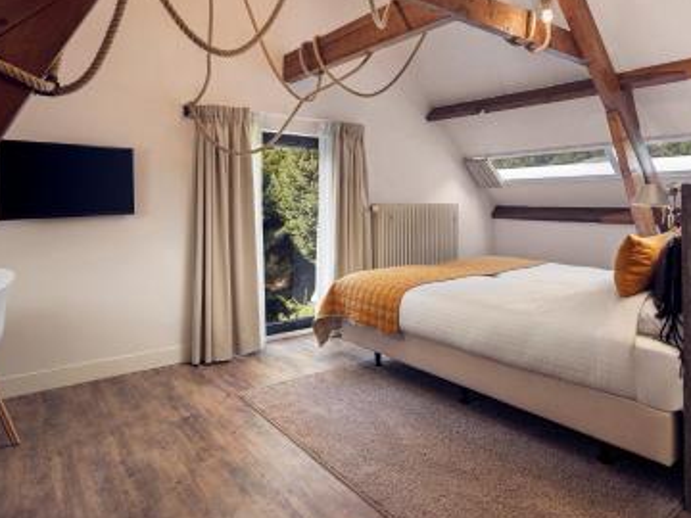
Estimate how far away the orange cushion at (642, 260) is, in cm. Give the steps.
Endpoints: (657, 233), (622, 297)
True size ≈ 34.8 cm
Size in the image = √((657 − 622)² + (297 − 233)²) = 73 px
Focal length ≈ 480 px
Depth = focal length × true size ÷ size in the image = 480 × 34.8 ÷ 73 = 228.8 cm
